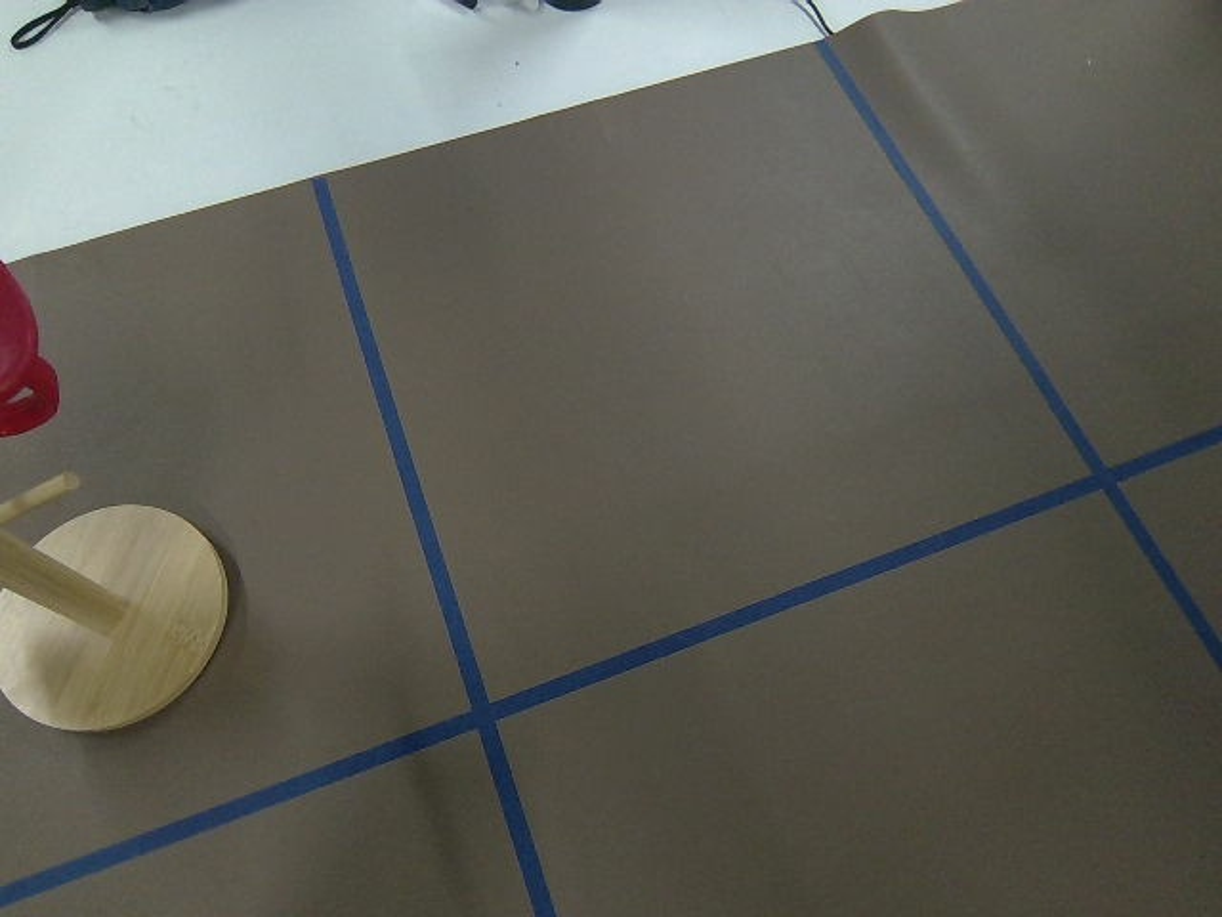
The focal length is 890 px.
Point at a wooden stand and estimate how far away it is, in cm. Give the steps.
Pixel: (128, 577)
Edge pixels: (113, 507), (113, 728)
Size in pixels = 728 - 507 = 221 px
Physical size ≈ 12.7 cm
Depth = focal length · physical size / size in pixels = 890 · 12.7 / 221 = 51.1 cm
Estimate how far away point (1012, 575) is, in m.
0.52
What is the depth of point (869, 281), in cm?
60.5
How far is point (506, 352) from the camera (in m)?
0.58
